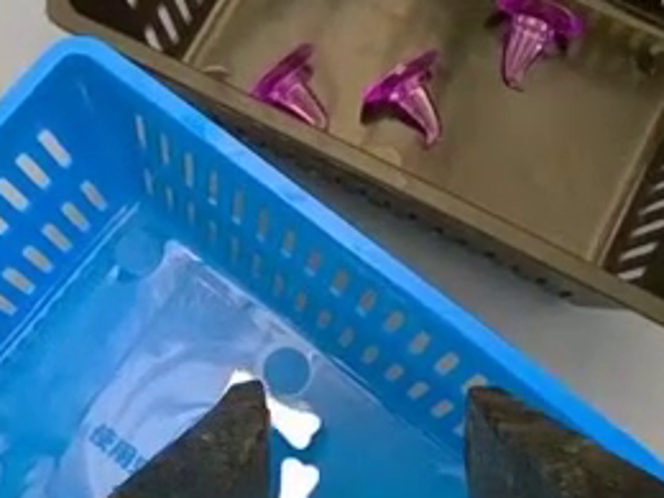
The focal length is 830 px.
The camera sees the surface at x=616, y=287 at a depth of 168 mm.
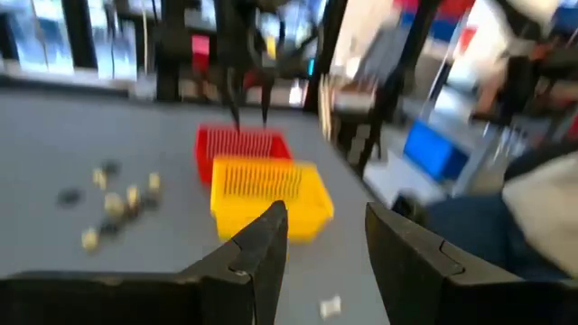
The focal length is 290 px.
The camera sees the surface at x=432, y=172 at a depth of 2438 mm.
